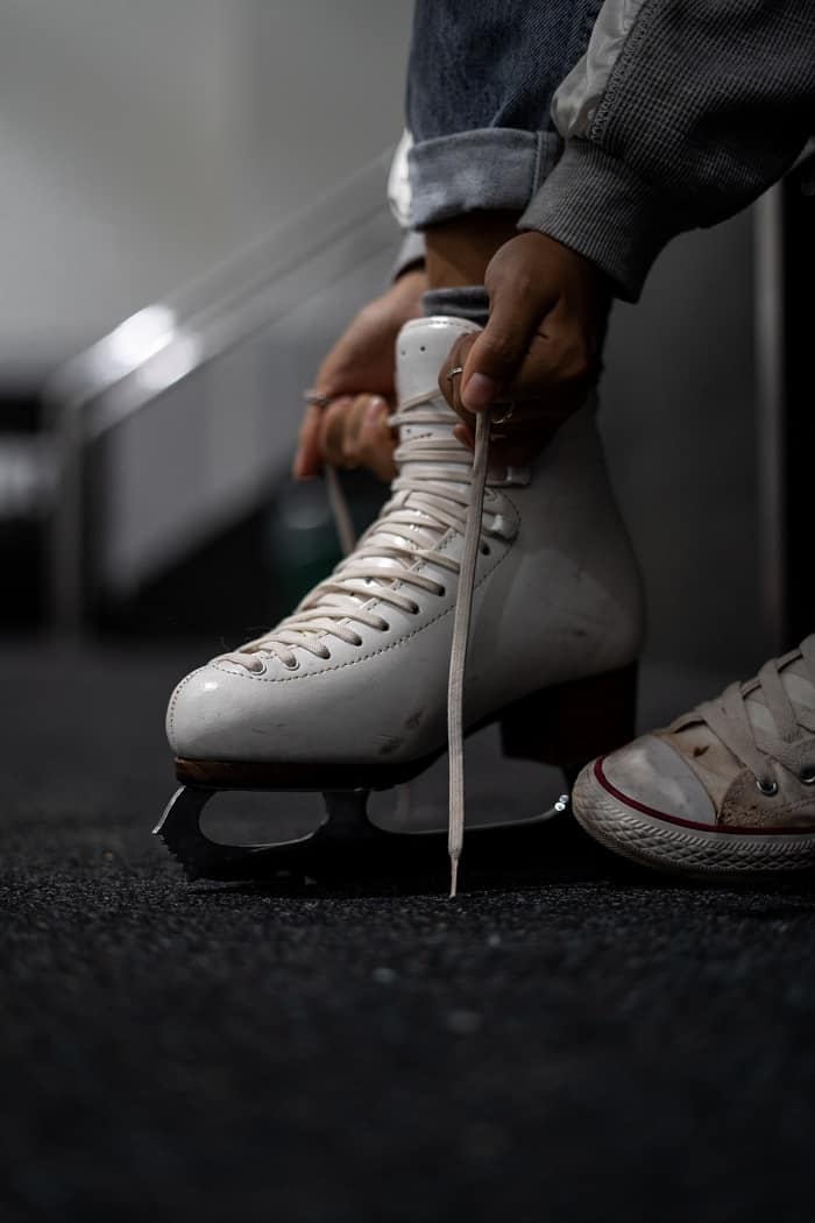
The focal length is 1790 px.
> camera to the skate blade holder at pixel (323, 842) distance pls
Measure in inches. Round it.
Somewhere near 39in.
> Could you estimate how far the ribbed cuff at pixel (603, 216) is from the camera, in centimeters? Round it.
About 92cm.
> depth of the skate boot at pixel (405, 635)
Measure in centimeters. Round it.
That's 94cm.
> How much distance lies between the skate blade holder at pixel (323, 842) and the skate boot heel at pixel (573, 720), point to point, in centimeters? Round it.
About 16cm apart.
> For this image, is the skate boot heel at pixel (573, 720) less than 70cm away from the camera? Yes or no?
No.
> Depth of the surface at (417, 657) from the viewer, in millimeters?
About 945mm.
